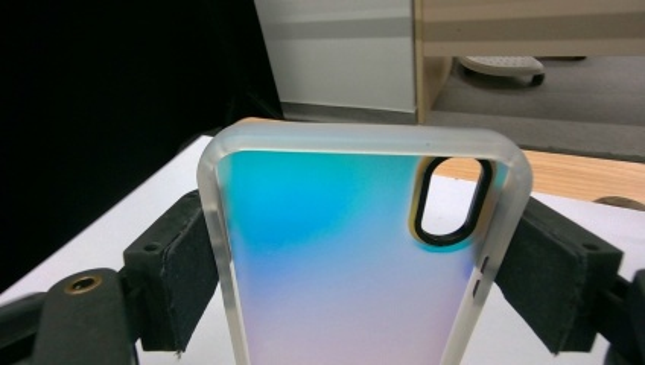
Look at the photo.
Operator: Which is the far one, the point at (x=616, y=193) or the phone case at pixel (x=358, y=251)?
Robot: It would be the point at (x=616, y=193).
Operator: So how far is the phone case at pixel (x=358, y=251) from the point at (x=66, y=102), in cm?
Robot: It comes to 117.6 cm.
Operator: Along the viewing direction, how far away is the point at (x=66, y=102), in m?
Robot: The point at (x=66, y=102) sits about 0.951 m away.
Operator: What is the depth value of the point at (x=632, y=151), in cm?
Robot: Depth: 116.8 cm.
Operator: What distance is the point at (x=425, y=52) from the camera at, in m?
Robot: I'd estimate 1.335 m.
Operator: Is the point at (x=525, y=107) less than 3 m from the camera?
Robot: yes
